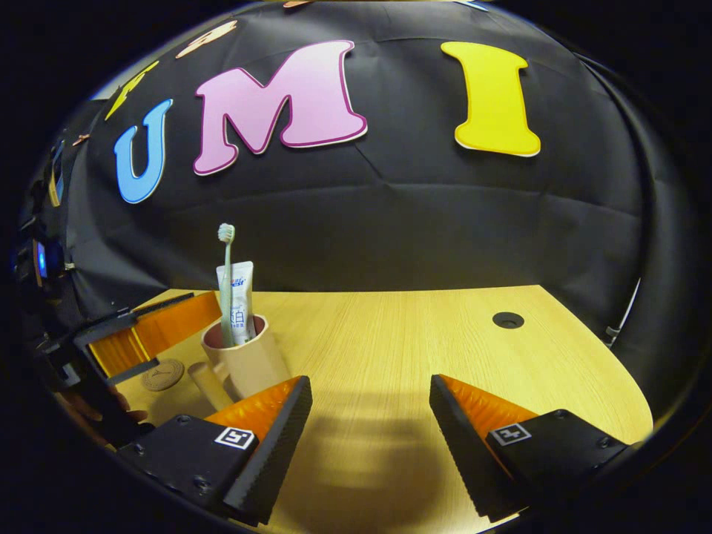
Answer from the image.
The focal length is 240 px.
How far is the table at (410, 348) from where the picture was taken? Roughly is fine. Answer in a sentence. Judging by eye, the table at (410, 348) is 28 cm from the camera.
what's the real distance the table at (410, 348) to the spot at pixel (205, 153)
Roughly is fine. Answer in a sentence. The Euclidean distance from the table at (410, 348) to the spot at pixel (205, 153) measures 54 cm.
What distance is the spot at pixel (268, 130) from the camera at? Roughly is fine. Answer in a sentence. Relative to the camera, the spot at pixel (268, 130) sits at a depth of 34 cm.
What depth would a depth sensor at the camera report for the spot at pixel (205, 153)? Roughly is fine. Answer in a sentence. The depth at the spot at pixel (205, 153) is 36 cm.
